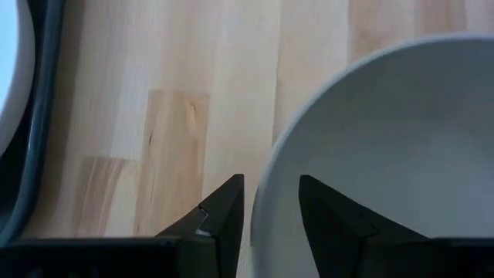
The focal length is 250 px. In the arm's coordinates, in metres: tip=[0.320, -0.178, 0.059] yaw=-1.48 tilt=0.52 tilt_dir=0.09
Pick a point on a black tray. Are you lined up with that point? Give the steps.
Black tray: at (23, 157)
Going straight down, the gripper lands at: (265, 184)
Error right in the image ≈ -0.143 m
Error up in the image ≈ 0.016 m
Image right, in the arm's axes = (cos(yaw), sin(yaw)) = (cos(-1.48), sin(-1.48)) = (0.091, -0.996)
Image up, in the arm's axes = (-sin(yaw), cos(yaw)) = (0.996, 0.091)
Move = error right · image right + error up · image up = -0.143 · (0.091, -0.996) + 0.016 · (0.996, 0.091) = (0.003, 0.144) m
Target = tip + move = (0.320, -0.178) + (0.003, 0.144) = (0.323, -0.034) m
Distance to move = √(0.003² + 0.144²) = 0.144 m
Lined up (within 0.02 m)? 0.144 ≥ 0.02, so no
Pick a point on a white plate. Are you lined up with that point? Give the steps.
White plate: at (390, 138)
Going straight down, the gripper lands at: (265, 184)
Error right in the image ≈ 0.078 m
Error up in the image ≈ 0.028 m
Image right, in the arm's axes = (cos(yaw), sin(yaw)) = (cos(-1.48), sin(-1.48)) = (0.091, -0.996)
Image up, in the arm's axes = (-sin(yaw), cos(yaw)) = (0.996, 0.091)
Move = error right · image right + error up · image up = 0.078 · (0.091, -0.996) + 0.028 · (0.996, 0.091) = (0.035, -0.075) m
Target = tip + move = (0.320, -0.178) + (0.035, -0.075) = (0.355, -0.253) m
Distance to move = √(0.035² + (-0.075)²) = 0.083 m
Lined up (within 0.02 m)? 0.083 ≥ 0.02, so no
